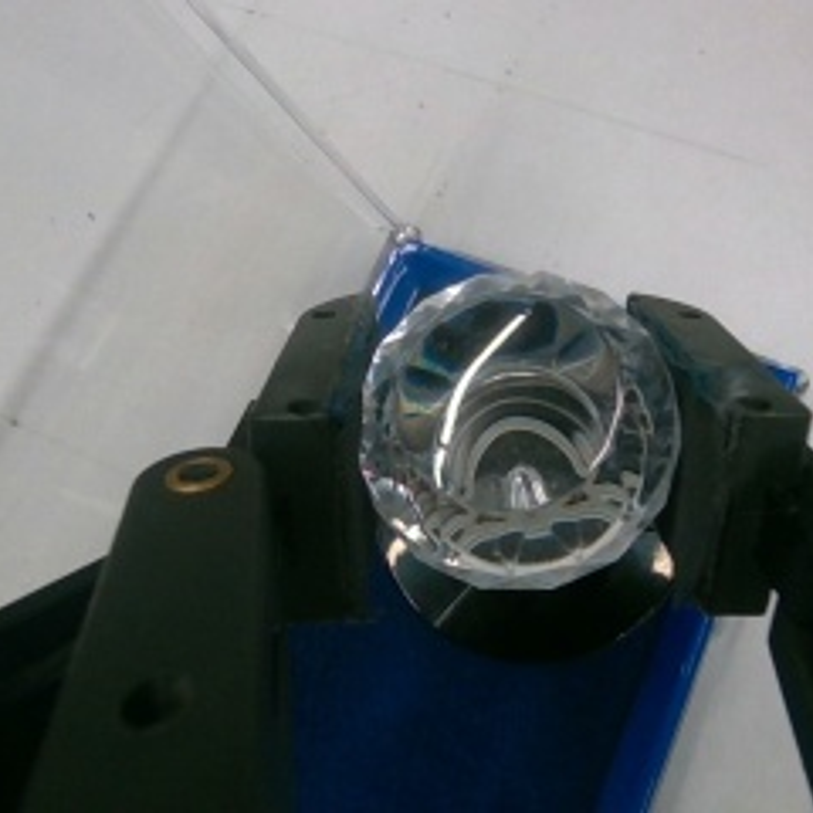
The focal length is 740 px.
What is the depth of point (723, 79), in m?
0.171
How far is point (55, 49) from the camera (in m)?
0.195
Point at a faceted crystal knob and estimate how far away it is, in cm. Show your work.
Location: (519, 414)
Opposite edges: (519, 276), (519, 587)
Span in pixels = 587 - 276 = 311 px
Physical span ≈ 4.2 cm
Depth = focal length · physical span / span in pixels = 740 · 4.2 / 311 = 10.0 cm
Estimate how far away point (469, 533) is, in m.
0.092
